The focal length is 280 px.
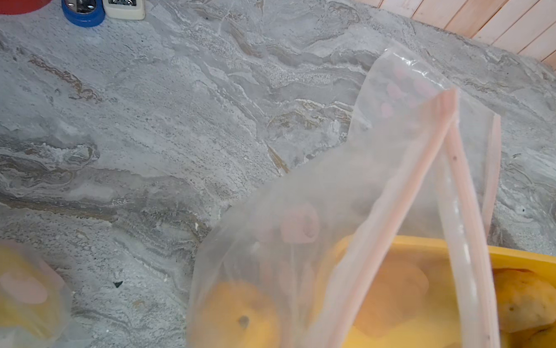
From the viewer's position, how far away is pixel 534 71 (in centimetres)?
52.4

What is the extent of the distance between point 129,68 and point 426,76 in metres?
0.41

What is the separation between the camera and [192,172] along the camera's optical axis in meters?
0.30

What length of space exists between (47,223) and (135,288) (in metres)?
0.09

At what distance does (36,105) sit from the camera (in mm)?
289

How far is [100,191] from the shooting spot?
27.4cm

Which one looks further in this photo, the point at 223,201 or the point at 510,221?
the point at 510,221

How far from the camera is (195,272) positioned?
265mm

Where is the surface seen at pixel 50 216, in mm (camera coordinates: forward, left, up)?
(258, 196, -36)

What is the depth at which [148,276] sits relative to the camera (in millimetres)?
257

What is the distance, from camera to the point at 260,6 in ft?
1.32

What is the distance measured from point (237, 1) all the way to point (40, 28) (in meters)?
0.21

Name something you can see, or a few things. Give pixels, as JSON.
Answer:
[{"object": "bag", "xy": [342, 190]}, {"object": "bagged potato", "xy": [240, 329]}]

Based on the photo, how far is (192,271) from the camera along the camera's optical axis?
0.27 metres

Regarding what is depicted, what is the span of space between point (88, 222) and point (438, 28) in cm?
57.2

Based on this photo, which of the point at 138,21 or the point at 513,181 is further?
the point at 513,181

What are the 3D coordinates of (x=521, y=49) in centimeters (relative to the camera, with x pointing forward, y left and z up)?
(52.6, -47.1, 22.3)

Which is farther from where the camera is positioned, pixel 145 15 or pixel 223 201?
pixel 145 15
